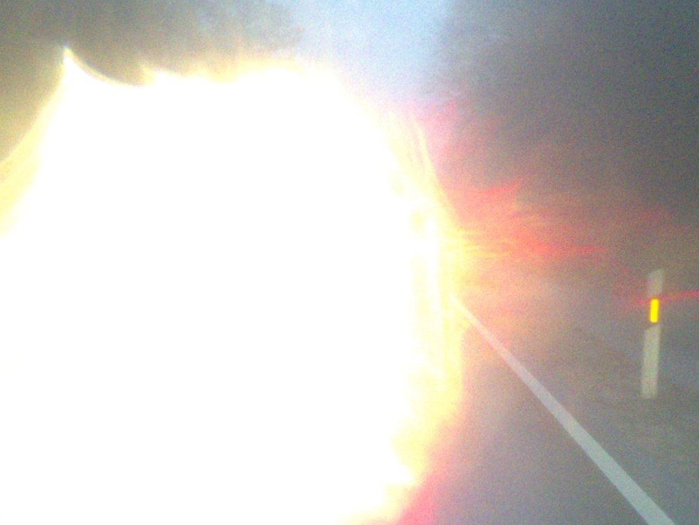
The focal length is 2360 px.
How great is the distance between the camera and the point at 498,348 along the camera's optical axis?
2298 centimetres

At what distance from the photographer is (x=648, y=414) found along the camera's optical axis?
19.0m

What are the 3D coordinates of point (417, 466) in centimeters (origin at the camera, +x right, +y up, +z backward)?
(66, -197, -2296)

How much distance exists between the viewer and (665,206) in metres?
19.3

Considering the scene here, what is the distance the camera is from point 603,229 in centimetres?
1924

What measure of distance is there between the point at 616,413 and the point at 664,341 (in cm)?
71

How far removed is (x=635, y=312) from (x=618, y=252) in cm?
49

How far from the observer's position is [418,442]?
23048 mm

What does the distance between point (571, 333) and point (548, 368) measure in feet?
11.8

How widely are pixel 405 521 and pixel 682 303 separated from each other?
488 centimetres

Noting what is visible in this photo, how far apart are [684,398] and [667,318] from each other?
0.65 meters

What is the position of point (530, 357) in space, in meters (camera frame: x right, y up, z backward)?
(1.77, -0.92, -22.98)

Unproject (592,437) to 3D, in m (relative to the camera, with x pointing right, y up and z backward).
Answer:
(1.65, -1.18, -16.01)

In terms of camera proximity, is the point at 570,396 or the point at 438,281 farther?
the point at 438,281

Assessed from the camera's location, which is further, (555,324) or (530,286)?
(530,286)

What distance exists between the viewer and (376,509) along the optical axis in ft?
75.2

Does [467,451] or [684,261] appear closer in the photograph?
[684,261]

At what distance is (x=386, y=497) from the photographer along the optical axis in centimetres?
2307

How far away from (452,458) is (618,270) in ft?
14.3

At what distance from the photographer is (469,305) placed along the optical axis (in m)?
23.0

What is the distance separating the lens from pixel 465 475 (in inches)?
904
